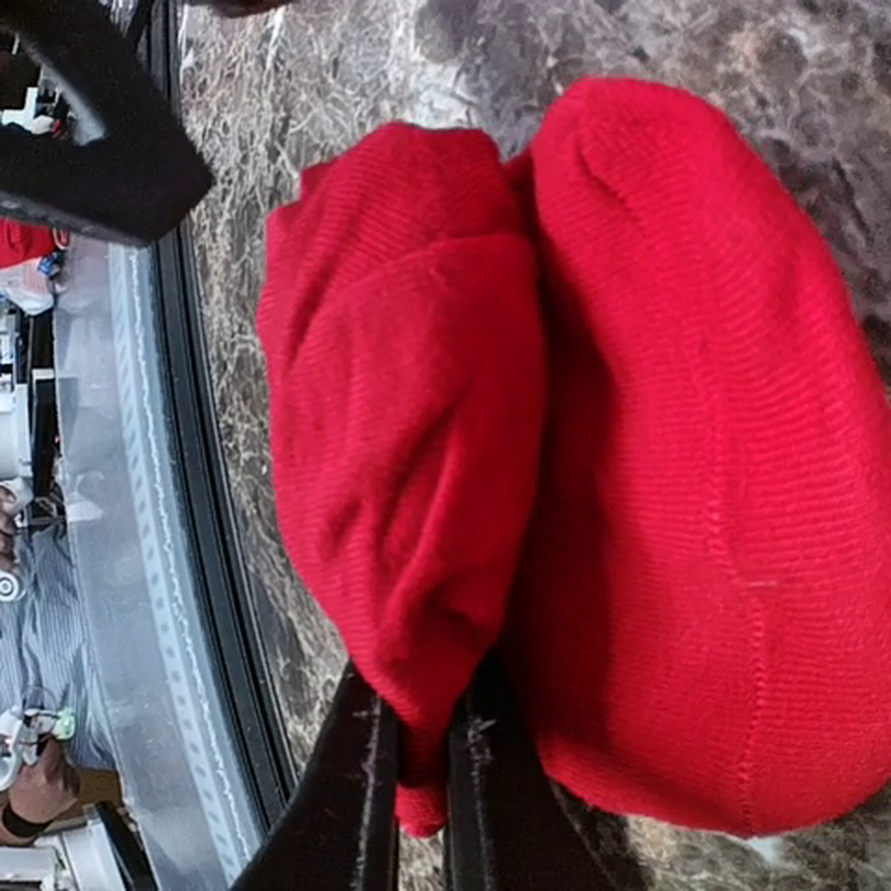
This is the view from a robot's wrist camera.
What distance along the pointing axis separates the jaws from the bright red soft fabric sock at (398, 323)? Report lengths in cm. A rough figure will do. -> about 1 centimetre
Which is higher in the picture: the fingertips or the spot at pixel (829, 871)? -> the fingertips
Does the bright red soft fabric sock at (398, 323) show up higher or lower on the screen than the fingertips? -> higher
